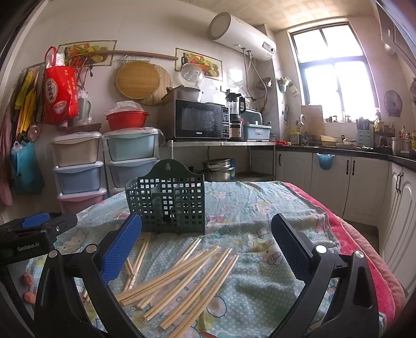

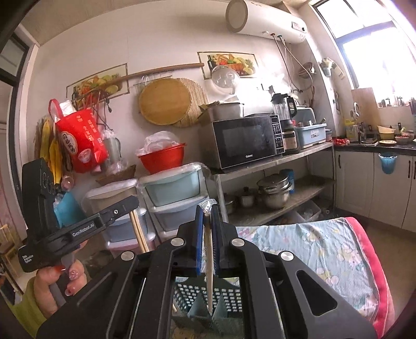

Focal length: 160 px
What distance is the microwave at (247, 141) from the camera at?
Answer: Depth: 87.3 cm.
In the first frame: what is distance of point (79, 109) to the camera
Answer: I'd estimate 80.0 cm.
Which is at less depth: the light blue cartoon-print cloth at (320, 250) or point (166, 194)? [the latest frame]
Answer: The light blue cartoon-print cloth at (320, 250) is nearer.
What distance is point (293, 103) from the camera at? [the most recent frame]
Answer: 95.3 cm or so.
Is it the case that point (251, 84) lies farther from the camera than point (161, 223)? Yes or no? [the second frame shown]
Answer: yes
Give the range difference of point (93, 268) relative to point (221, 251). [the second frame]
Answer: Around 72.9 cm deeper.
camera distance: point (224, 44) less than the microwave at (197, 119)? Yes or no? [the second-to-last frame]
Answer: no
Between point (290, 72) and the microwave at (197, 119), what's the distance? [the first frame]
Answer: Close to 175.2 cm.
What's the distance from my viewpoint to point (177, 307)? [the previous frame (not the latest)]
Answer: It's roughly 14.2 cm from the lens.
